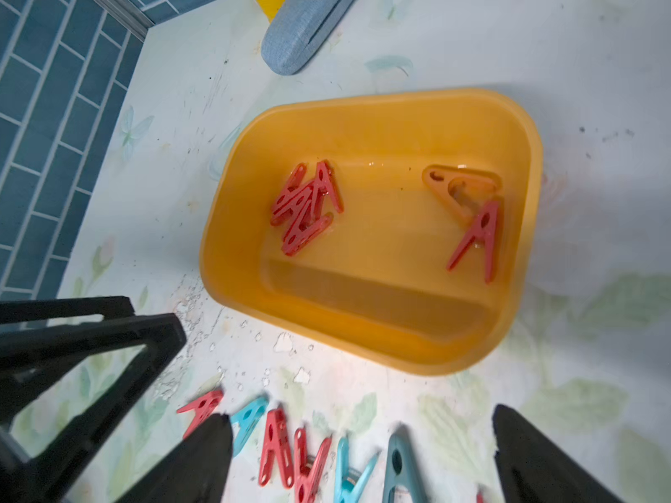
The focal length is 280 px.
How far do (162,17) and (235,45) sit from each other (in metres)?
0.273

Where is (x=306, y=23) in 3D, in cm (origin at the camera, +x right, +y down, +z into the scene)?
(-3.1, -23.3, 32.1)

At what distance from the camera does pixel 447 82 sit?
0.259 meters

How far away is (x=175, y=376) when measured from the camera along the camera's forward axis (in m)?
0.331

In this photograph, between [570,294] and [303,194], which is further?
[303,194]

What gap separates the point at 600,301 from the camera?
170mm

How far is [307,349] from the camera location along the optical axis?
26.0 cm

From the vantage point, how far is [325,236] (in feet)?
0.913

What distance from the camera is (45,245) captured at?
547 millimetres

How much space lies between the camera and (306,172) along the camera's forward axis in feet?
1.001

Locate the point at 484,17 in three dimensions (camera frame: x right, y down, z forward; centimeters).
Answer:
(13.7, -20.0, 25.8)

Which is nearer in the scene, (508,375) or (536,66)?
(508,375)

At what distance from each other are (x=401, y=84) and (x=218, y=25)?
0.371m

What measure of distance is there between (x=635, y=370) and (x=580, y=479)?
161mm

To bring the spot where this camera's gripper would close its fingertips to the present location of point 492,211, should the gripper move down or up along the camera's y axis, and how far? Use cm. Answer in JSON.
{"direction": "up", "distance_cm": 8.1}

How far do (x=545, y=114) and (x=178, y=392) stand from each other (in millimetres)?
431

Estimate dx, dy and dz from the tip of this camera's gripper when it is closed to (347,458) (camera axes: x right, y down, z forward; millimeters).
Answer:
(3, 99, 125)

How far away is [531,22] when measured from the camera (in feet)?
0.772

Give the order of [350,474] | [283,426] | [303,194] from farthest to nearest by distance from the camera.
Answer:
1. [303,194]
2. [283,426]
3. [350,474]

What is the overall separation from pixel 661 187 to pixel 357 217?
21.0 cm

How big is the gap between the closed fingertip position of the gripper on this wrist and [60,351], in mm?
97

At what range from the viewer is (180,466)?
0.252 ft

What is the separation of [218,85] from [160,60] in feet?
0.663

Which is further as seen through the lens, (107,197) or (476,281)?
(107,197)

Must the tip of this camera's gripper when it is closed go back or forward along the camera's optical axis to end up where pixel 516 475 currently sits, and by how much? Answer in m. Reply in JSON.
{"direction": "back", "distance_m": 0.020}

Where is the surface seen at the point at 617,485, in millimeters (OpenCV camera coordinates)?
(160, 124, 147)

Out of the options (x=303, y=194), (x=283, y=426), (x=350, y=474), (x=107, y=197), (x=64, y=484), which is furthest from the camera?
(x=107, y=197)
